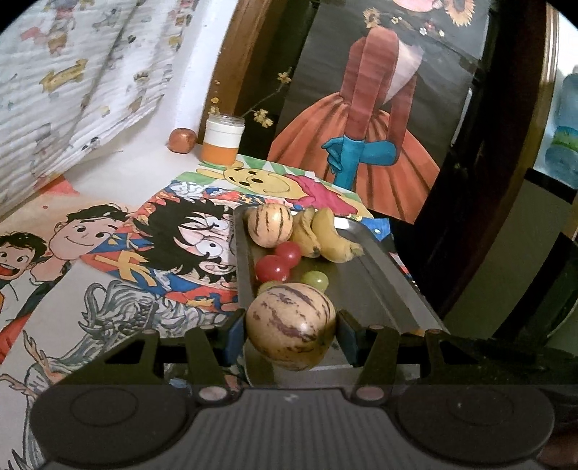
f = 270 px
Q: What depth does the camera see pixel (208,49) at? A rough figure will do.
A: The camera is 49 cm from pixel (208,49).
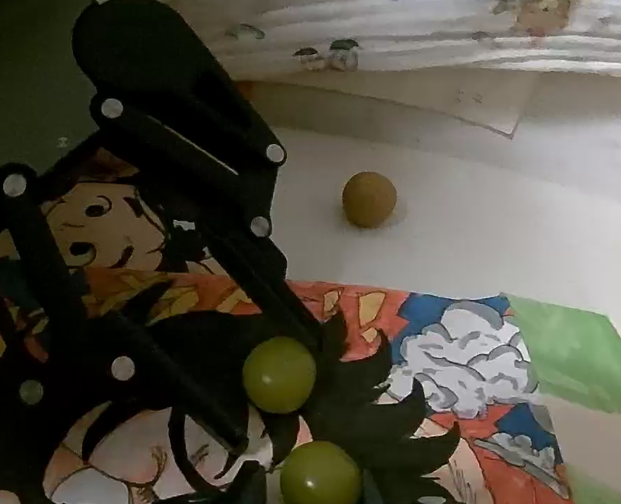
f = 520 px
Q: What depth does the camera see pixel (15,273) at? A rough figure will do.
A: The camera is 20 cm from pixel (15,273).
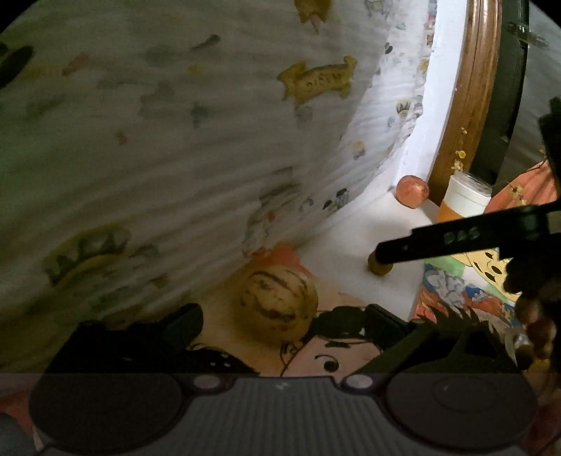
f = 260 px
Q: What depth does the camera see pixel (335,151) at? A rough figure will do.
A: The camera is 19 cm from pixel (335,151).
